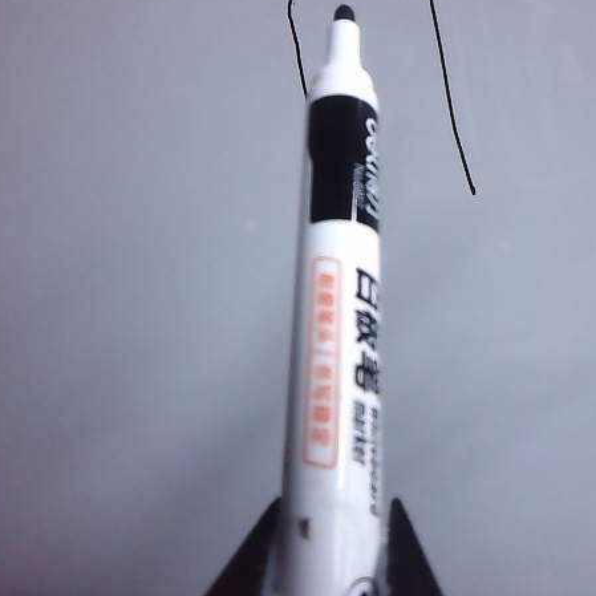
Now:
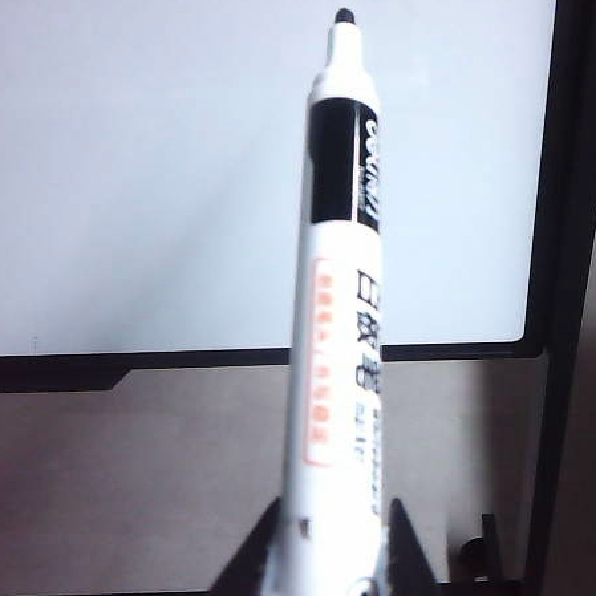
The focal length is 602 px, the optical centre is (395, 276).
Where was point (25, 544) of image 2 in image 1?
out of view
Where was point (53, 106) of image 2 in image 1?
[463, 559]
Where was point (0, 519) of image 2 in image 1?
out of view
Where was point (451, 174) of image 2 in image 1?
out of view
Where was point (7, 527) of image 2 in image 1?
out of view
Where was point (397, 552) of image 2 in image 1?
on the gripper
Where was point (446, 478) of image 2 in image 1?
out of view
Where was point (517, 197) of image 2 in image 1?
out of view
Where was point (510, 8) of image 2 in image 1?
out of view
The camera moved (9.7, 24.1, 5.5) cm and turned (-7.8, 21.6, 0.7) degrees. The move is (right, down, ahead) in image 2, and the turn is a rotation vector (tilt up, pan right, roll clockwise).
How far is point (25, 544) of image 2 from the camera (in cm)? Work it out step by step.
In image 1: out of view, so can't triangulate
Depth ≈ 114.9 cm
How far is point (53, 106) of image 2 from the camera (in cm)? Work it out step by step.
In image 1: (463, 559)
Lens distortion: small
With the camera's turn undone = (463, 559) rotated by (7.8, -21.6, -0.7) degrees = (237, 471)
Disparity in y = 471 - 106 = 365 px
Pixels from centre = 471 - 276 = 195 px
Depth = (focal length * move down - pixels from centre * move ahead) / disparity = (602 * 24.1 - 195 * 5.5) / 365 = (14508.2 - 1072.5) / 365 = 13435.7 / 365 = 36.8 cm
